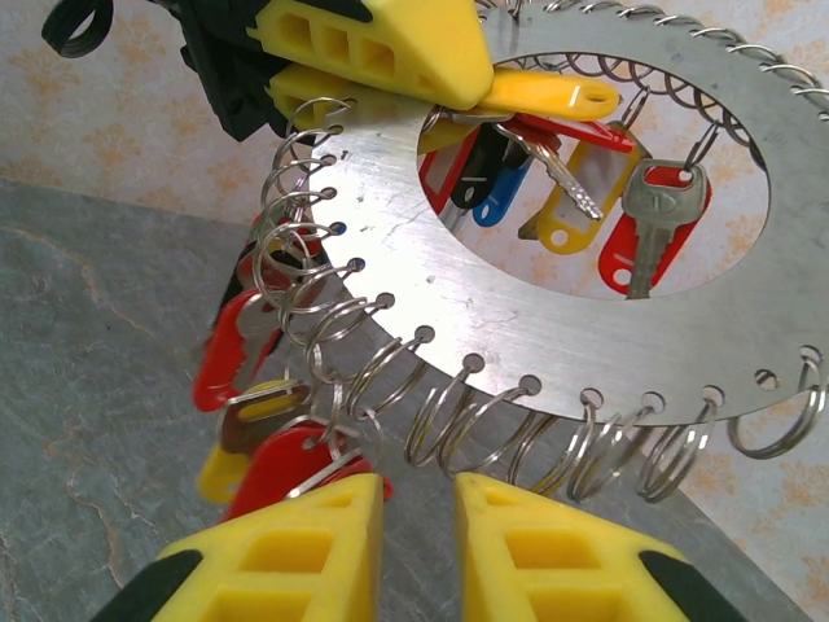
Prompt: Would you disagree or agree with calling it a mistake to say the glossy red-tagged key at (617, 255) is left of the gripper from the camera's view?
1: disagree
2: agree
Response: 2

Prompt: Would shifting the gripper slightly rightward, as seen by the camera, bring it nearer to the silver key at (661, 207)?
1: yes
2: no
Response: 1

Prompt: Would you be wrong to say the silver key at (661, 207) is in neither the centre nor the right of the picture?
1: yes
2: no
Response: 1

